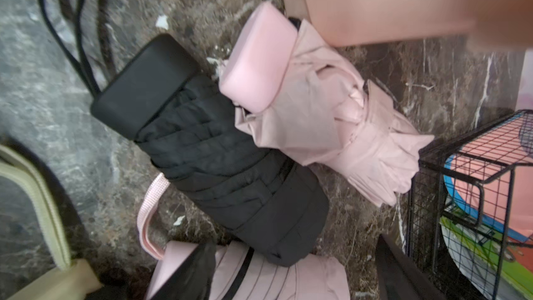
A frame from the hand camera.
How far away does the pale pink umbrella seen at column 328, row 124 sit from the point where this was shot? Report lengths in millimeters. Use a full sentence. The camera is 108 mm from the pale pink umbrella seen at column 328, row 124.
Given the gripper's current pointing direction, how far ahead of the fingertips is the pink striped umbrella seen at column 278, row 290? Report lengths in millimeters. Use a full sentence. The pink striped umbrella seen at column 278, row 290 is 27 mm ahead.
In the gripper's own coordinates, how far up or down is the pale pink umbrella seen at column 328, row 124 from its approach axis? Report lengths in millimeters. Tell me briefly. Shift 42 mm up.
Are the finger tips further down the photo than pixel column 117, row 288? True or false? False.
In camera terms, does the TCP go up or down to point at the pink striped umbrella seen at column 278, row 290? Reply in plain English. Down, toward the pink striped umbrella seen at column 278, row 290.
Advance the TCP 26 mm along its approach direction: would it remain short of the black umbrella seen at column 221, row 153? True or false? True.
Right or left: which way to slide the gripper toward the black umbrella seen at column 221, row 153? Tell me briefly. Should be left.
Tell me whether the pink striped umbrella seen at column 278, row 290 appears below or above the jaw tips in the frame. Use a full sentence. In the frame, the pink striped umbrella seen at column 278, row 290 is below the jaw tips.
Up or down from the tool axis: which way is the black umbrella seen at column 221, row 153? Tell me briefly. It's up in the gripper's frame.
